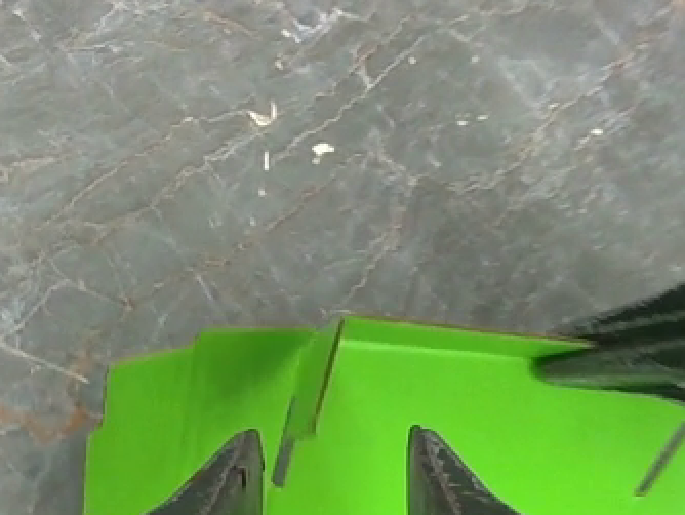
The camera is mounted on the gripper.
estimated 3D distance, the point at (398, 107) to the paper box at (538, 442):
0.151 metres
depth reading for the paper box at (538, 442):
0.231 metres
deeper object, the point at (222, 163) vs the point at (142, 390):
the point at (222, 163)
farther from lens, the point at (466, 46) or the point at (655, 421):
the point at (466, 46)
3D distance between the point at (431, 370) and the point at (142, 390):
0.073 metres
the point at (359, 3) distance from lens:
0.342 metres
camera-nearest of the point at (431, 370) and the point at (398, 107):
the point at (431, 370)
